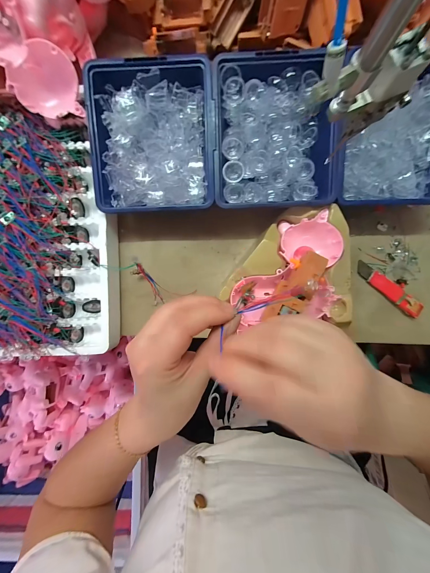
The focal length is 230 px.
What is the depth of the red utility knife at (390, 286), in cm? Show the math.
Edges: (358, 262), (420, 313)
Physical size parallel to the image plane ~ 11.1 cm
Size in the image = sqrt((420 - 358)**2 + (313 - 262)**2) = 80 px
Distance = focal length * physical size / size in the image = 230 * 11.1 / 80 = 31.9 cm
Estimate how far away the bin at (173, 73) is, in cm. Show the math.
Edges: (146, 57), (146, 212)
Physical size parallel to the image plane ~ 18.5 cm
Size in the image = 212 - 57 = 155 px
Distance = focal length * physical size / size in the image = 230 * 18.5 / 155 = 27.5 cm
